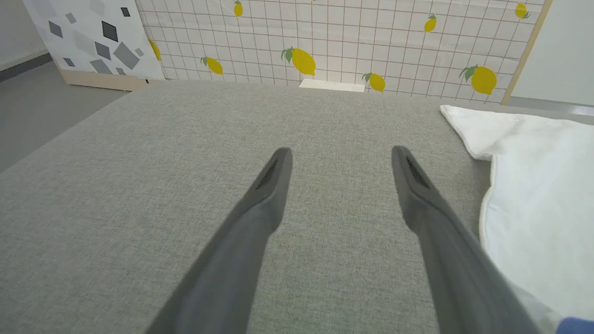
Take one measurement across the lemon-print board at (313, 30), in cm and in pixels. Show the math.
True span ≈ 128.1 cm
Opposite edges: (146, 30), (533, 30)
Span in pixels = 533 − 146 = 387 px
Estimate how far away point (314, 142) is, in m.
0.26
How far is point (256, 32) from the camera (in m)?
0.86
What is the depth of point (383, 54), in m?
0.83
